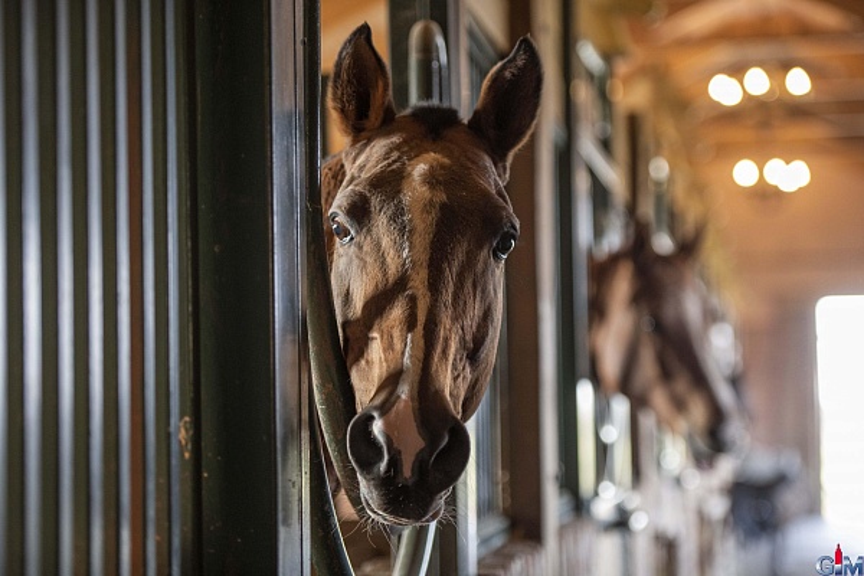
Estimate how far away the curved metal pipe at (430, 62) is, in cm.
196.5
